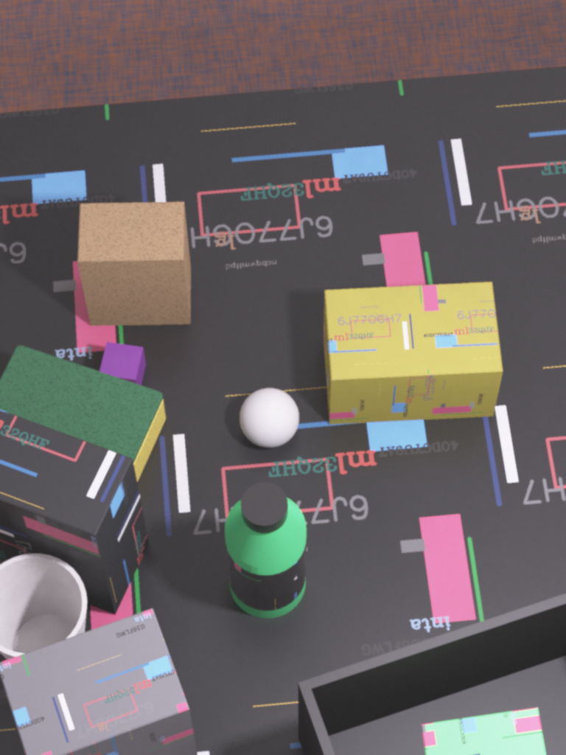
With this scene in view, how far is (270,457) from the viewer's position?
134.4 centimetres

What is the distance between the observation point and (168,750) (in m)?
1.138

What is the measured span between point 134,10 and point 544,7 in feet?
1.687

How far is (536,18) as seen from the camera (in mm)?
2315

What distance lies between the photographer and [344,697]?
3.871 feet

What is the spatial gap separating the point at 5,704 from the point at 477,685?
32.1 centimetres

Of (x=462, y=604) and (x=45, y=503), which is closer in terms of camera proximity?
(x=45, y=503)

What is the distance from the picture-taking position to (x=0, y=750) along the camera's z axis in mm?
1246

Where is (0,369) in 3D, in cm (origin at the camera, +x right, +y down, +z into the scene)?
(-21.0, -0.6, 137.8)

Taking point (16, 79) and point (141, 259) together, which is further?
point (16, 79)

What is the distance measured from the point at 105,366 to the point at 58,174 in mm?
192

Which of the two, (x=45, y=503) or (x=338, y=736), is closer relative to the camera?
(x=45, y=503)

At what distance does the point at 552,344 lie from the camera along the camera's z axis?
1384 mm

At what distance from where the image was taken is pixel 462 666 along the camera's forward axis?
1208mm

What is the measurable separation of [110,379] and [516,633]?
13.74 inches

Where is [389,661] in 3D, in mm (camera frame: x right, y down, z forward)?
(66, 176, 1148)

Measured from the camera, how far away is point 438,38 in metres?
2.302
